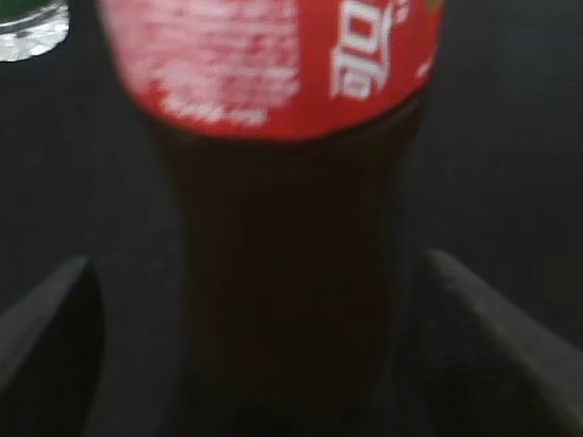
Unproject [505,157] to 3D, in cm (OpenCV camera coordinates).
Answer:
(7.8, -2.3, 22.6)

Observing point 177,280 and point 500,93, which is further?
point 500,93

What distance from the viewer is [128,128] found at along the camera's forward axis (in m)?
0.246

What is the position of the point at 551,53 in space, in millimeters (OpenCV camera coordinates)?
(116, -74, 271)

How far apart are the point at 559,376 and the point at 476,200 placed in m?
0.141

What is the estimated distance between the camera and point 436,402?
4.27 inches

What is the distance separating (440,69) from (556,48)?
0.056 meters

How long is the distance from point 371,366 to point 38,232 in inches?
4.84

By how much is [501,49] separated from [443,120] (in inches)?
2.42

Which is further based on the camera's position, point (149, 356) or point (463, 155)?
point (463, 155)

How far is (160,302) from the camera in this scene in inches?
7.44

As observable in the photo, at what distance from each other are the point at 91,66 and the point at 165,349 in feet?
0.520

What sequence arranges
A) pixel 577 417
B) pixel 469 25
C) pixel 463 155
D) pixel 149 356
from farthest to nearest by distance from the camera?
pixel 469 25 → pixel 463 155 → pixel 149 356 → pixel 577 417

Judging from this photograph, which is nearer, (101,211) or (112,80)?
(101,211)

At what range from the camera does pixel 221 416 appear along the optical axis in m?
0.165

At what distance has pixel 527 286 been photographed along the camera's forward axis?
0.617 feet

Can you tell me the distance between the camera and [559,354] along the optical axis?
8.2 cm

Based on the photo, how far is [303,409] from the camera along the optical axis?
163mm

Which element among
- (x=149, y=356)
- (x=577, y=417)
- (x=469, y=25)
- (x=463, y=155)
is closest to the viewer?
(x=577, y=417)

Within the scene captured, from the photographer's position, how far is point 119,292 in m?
0.192

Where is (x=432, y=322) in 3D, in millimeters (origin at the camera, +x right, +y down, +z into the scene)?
(25, 18, 108)

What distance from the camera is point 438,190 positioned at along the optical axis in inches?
8.48

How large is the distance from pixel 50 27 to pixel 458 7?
0.675ft
